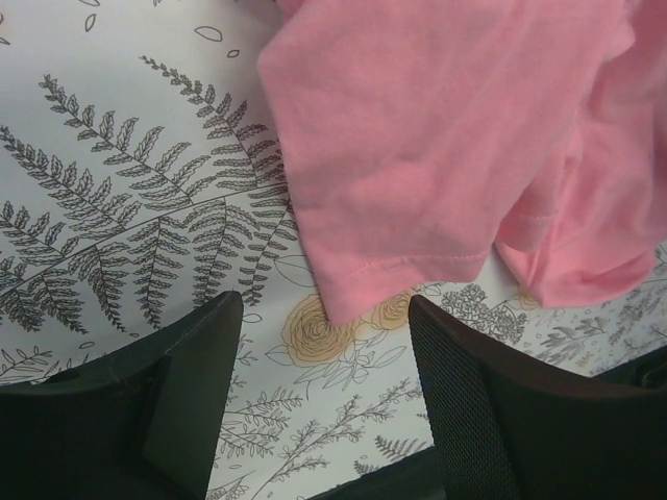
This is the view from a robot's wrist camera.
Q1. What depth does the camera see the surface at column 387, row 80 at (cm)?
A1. About 11.9 centimeters

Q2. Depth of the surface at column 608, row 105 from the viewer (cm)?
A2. About 21.0 centimeters

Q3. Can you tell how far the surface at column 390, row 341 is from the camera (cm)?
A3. About 21.5 centimeters

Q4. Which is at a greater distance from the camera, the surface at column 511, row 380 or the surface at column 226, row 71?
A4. The surface at column 226, row 71

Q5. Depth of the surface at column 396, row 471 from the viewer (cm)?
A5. About 26.1 centimeters

